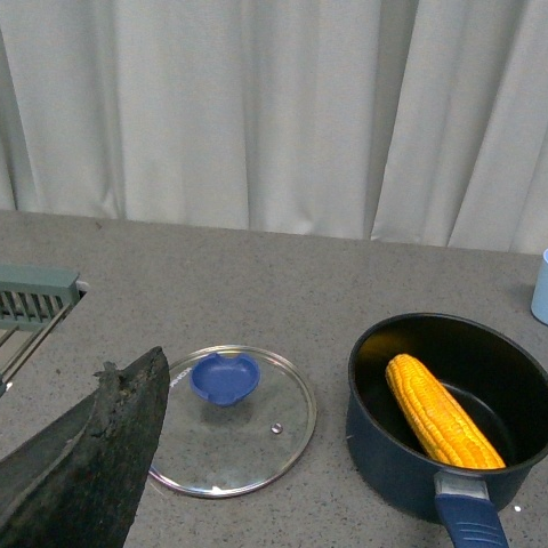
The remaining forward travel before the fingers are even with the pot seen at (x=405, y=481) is 13.6 cm.
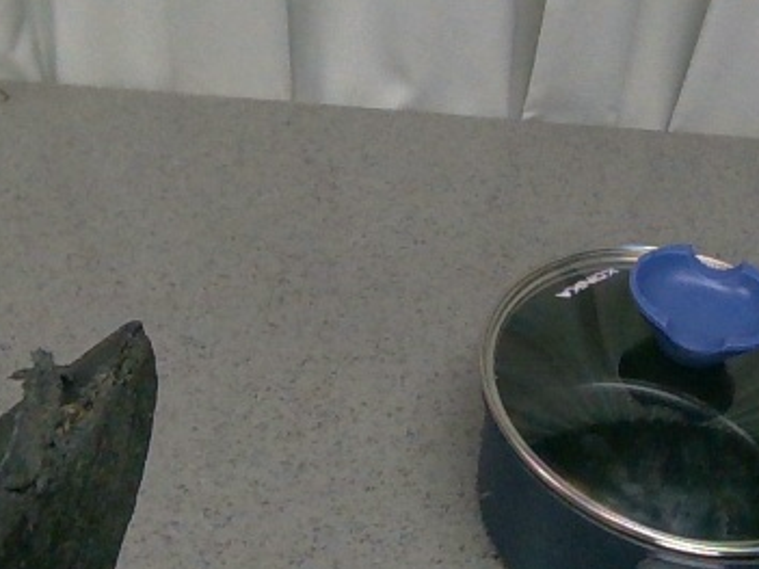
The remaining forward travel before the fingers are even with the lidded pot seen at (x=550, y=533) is 14.5 cm.
